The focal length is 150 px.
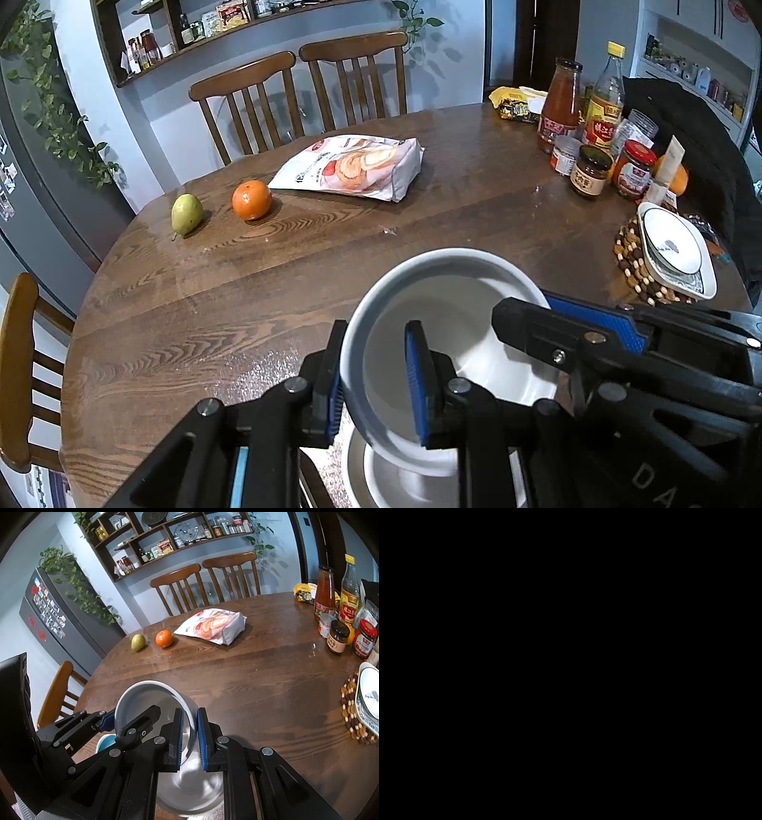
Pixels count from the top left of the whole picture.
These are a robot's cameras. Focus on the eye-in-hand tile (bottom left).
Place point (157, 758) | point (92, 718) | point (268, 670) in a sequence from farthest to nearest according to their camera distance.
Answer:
point (268, 670), point (92, 718), point (157, 758)

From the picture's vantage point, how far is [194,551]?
0.92 m

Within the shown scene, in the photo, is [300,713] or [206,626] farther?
[206,626]

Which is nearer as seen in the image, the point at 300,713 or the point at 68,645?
the point at 300,713

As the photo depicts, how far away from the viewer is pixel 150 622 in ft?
5.13

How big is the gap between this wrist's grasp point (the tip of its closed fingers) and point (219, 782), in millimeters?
158

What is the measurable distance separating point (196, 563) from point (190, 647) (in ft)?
3.48

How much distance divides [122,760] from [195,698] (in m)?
0.26

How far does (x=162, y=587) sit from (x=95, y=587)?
69.4 cm

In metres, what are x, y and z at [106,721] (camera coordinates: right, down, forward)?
(-0.080, 0.046, 0.121)

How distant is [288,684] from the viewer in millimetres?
246

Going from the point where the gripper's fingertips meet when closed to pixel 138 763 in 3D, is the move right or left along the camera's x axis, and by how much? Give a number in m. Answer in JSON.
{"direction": "left", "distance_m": 0.025}

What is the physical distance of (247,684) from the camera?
0.29 metres

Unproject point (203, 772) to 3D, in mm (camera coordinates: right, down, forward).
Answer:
(26, 166, 208)

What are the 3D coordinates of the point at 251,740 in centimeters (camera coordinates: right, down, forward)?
(10.8, 11.2, 21.5)

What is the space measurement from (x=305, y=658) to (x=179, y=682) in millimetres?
318

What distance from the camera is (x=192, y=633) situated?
0.44m

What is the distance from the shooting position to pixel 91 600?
1.03m

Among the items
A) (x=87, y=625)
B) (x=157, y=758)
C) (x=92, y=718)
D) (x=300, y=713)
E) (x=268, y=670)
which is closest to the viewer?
(x=157, y=758)

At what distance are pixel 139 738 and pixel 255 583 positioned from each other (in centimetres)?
125.8

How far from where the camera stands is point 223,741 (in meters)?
0.08

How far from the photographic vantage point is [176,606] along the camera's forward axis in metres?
1.28

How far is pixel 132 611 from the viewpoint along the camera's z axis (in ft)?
4.26

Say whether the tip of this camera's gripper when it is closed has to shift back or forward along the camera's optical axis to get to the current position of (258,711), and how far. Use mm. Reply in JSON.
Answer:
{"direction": "forward", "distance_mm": 112}

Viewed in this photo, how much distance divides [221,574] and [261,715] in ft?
3.95

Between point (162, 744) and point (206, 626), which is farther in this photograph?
point (206, 626)

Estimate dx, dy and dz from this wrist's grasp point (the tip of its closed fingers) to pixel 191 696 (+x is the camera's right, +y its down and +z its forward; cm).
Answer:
(0.7, 1.2, 19.2)
